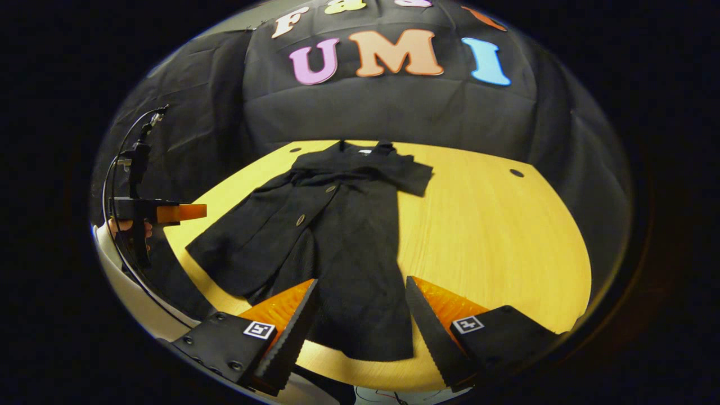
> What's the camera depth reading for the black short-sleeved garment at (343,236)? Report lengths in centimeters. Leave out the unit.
27.2
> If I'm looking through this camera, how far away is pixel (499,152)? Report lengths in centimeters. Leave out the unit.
54.9
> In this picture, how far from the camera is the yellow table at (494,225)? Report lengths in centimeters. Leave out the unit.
25.9
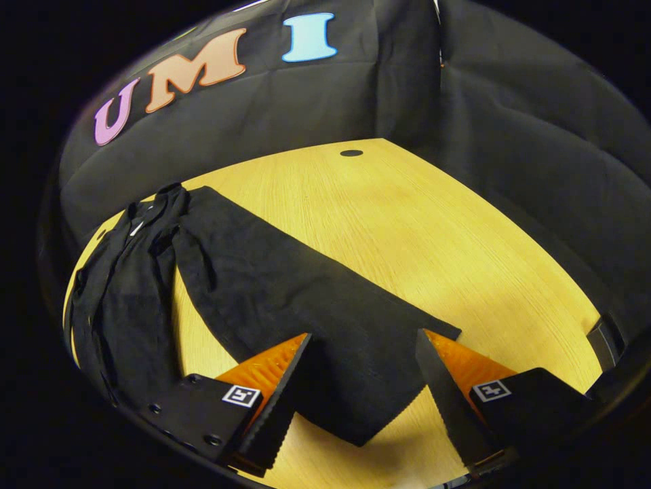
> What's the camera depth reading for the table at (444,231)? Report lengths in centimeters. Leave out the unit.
22.0
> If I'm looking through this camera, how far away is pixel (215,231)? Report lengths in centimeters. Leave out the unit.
27.8
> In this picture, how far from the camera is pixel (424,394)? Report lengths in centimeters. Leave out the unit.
9.9
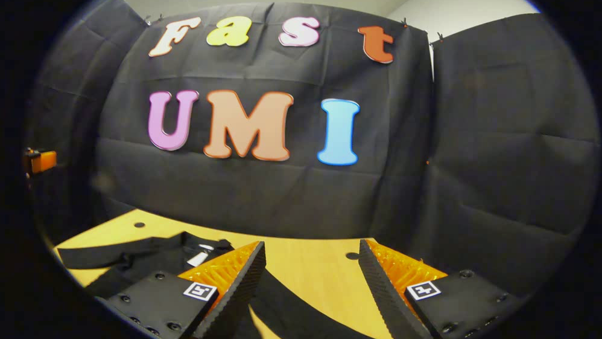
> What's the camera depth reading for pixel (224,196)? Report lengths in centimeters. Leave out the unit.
77.0
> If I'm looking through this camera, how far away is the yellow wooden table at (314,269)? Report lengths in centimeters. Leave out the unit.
51.7
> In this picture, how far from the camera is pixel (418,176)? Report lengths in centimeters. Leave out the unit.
83.6
